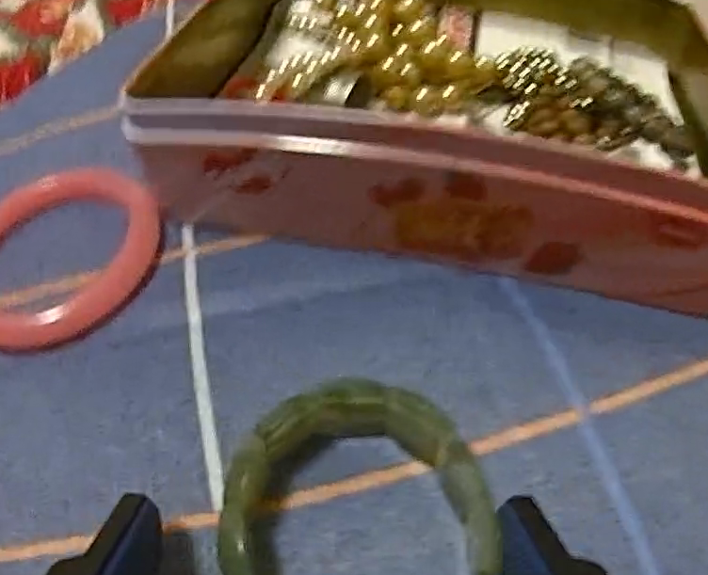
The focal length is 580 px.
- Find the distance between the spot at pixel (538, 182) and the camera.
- The z-distance from the camera to the spot at pixel (538, 182) is 14.0 centimeters.
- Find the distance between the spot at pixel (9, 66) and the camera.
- The z-distance from the camera to the spot at pixel (9, 66) is 28.5 centimeters.
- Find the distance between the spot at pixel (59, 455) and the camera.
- The z-distance from the camera to the spot at pixel (59, 455) is 12.8 centimeters.
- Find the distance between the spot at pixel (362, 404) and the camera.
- The z-distance from the camera to the spot at pixel (362, 404) is 12.4 centimeters.
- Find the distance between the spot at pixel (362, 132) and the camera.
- The z-distance from the camera to the spot at pixel (362, 132) is 14.5 centimeters.
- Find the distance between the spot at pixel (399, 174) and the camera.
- The z-distance from the camera to the spot at pixel (399, 174) is 15.0 centimeters.
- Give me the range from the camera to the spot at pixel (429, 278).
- In this image, the depth of the spot at pixel (429, 278) is roughly 16.6 centimeters.
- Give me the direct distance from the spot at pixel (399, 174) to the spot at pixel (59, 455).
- The segment joining the spot at pixel (399, 174) and the spot at pixel (59, 455) has a length of 11.4 centimeters.
